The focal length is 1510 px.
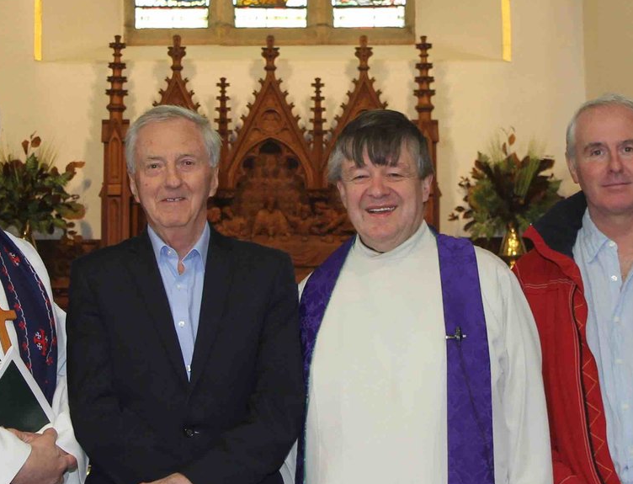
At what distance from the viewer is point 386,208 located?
3.16m

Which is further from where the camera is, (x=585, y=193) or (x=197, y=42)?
(x=197, y=42)

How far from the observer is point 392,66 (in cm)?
1048

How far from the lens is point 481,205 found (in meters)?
9.09

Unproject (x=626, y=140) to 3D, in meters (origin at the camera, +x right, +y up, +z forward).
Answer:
(0.65, 0.21, 3.17)

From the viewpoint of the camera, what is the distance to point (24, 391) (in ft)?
10.3

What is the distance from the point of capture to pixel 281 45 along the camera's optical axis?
10.7m

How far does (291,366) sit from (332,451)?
0.20 metres

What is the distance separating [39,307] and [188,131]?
0.53m

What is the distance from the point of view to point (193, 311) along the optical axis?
10.4ft

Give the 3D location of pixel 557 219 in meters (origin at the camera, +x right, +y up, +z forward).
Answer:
(0.54, 0.05, 3.36)

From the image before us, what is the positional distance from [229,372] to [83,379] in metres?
0.30

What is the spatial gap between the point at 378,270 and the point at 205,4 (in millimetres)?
7902

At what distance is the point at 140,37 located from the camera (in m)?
10.8

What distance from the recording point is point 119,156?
9.66 m

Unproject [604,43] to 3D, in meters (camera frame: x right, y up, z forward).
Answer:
(1.89, 1.30, 9.85)

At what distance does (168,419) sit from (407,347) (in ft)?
1.72

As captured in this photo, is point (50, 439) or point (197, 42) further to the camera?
point (197, 42)

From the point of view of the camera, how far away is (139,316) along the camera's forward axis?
3.11m

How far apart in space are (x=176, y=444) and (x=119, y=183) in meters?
6.60
